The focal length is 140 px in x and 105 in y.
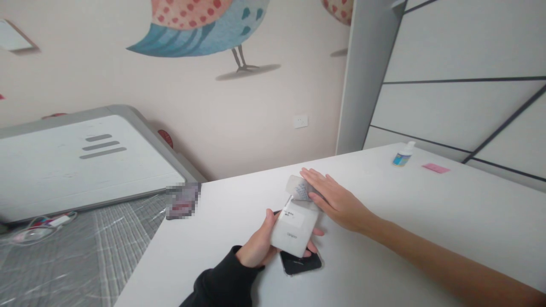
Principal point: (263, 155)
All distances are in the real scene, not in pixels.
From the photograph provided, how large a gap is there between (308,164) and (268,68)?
60.3 centimetres

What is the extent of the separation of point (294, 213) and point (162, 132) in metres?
0.82

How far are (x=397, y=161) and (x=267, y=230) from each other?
461mm

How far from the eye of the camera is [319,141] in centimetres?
92.5

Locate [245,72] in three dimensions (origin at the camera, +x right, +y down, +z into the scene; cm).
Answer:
(-8.6, -51.5, 63.0)

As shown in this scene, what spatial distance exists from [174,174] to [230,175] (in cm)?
34.4

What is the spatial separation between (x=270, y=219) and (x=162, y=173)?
2.464 ft

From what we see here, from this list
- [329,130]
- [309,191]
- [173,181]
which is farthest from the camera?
[329,130]

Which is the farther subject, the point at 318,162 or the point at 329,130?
the point at 329,130

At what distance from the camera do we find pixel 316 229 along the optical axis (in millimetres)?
248

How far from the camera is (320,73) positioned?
26.19 inches

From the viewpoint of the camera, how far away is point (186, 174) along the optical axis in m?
0.77

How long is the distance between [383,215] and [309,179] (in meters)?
0.31

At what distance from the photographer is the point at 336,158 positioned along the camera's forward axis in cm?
51.4

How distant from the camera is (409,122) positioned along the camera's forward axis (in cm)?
59.0

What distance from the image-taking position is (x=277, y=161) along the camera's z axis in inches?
37.82

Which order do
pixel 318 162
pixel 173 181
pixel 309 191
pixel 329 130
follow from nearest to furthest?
pixel 309 191
pixel 318 162
pixel 173 181
pixel 329 130

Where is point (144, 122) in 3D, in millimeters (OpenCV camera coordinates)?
(-505, -188, 569)

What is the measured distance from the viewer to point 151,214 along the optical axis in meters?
0.66

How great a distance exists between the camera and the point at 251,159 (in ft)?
3.08

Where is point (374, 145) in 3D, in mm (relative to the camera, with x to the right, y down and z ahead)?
(613, -72, 753)
